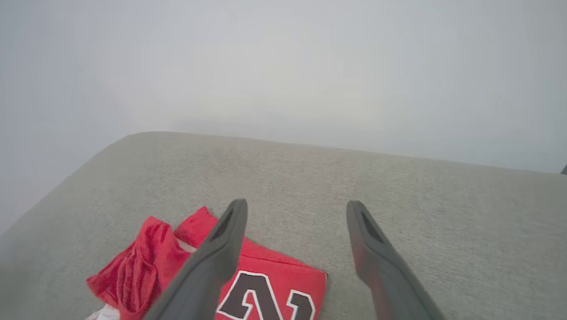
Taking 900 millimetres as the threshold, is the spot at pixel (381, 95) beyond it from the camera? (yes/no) No.
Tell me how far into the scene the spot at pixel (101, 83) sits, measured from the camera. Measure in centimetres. 72.3 centimetres, roughly.
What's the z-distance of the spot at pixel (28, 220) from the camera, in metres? About 0.452 metres.
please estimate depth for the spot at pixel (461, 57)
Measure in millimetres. Looks like 386 millimetres.
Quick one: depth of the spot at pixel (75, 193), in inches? The camera is 18.9 inches from the spot at pixel (75, 193).
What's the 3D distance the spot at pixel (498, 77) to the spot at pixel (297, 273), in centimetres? Just about 43.6 centimetres.
